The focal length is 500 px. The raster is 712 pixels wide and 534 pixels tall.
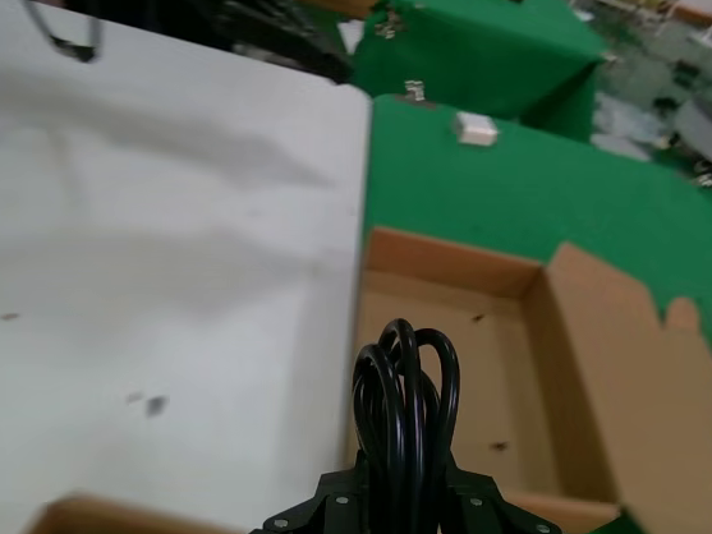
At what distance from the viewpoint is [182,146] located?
1.883ft

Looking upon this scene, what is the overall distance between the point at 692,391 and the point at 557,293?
0.172m

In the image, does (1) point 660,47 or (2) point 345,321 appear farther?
(1) point 660,47

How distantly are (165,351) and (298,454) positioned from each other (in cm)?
12.9

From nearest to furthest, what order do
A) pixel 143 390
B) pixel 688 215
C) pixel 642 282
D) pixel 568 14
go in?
1. pixel 143 390
2. pixel 642 282
3. pixel 688 215
4. pixel 568 14

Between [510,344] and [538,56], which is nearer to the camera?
[510,344]

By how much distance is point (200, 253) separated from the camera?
465mm

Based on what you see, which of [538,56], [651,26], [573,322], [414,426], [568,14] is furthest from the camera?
[651,26]

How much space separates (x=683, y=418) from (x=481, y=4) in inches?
45.47

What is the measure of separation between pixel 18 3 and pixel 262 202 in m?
0.508

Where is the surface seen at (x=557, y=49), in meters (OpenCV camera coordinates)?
(0.489, -0.527, 1.198)

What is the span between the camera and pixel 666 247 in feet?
2.201

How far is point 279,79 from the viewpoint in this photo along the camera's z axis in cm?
74.4

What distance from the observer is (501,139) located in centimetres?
77.6

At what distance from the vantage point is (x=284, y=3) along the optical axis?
1.361ft

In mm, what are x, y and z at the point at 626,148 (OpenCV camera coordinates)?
(1511, -659, 2730)

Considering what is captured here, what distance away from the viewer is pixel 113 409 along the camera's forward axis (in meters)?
0.344

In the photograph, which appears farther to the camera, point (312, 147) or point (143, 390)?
point (312, 147)

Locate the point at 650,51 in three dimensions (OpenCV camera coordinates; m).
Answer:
(2.633, -1.931, 4.386)

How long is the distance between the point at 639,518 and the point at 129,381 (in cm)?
36.3

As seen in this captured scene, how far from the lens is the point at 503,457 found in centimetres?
38.4

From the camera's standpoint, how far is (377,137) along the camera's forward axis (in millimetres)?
696

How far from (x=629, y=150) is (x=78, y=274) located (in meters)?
2.964
